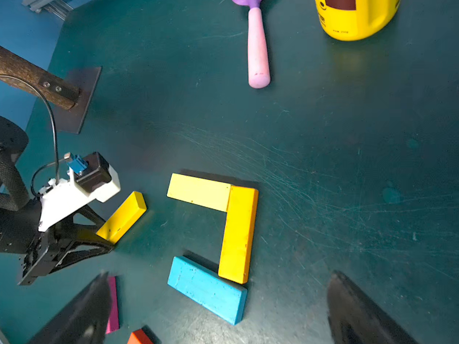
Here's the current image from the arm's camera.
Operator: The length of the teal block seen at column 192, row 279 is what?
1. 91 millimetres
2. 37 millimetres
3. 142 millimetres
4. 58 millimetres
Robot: 1
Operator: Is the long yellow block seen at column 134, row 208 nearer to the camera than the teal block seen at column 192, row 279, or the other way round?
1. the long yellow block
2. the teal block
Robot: 2
